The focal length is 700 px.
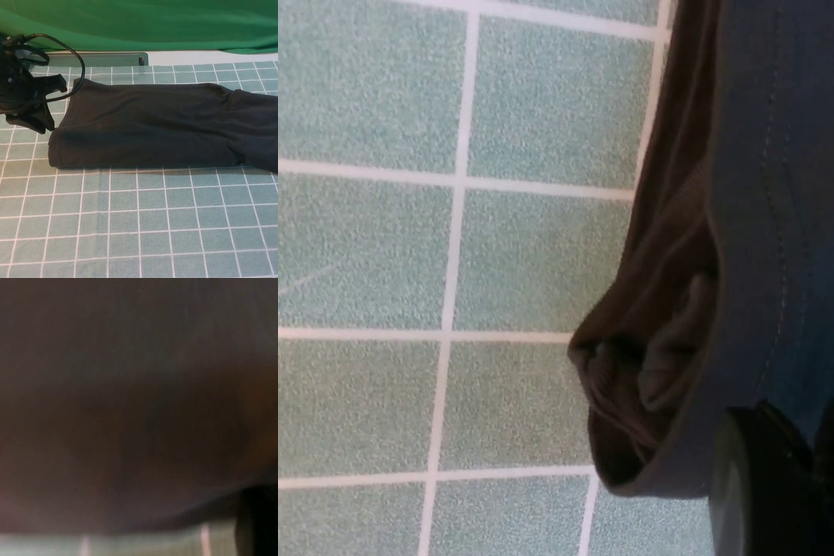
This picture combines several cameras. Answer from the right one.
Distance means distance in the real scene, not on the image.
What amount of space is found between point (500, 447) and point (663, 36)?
0.382ft

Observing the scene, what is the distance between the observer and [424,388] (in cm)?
17.9

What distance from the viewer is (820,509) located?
8.9 centimetres

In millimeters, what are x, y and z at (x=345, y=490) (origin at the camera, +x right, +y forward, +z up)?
(-54, 178, -55)

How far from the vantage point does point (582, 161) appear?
180mm

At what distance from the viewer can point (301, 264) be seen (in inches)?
6.38

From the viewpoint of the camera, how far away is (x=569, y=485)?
0.653 ft

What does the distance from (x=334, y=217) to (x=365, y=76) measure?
0.033 metres

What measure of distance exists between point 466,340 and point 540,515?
5.8 centimetres

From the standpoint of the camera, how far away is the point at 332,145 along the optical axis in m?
0.159

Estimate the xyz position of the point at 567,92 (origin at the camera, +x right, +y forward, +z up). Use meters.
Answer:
(0.003, 0.175, 0.046)

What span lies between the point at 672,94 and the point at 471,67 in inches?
2.00

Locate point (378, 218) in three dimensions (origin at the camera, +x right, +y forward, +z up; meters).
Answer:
(-0.042, 0.166, 0.014)

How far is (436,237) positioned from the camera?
0.172m

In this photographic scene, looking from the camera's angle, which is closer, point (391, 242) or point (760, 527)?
point (760, 527)

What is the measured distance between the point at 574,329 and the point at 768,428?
8.7cm

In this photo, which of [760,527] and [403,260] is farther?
[403,260]

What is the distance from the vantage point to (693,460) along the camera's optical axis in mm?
152

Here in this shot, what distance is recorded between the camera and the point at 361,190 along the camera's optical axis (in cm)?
16.3
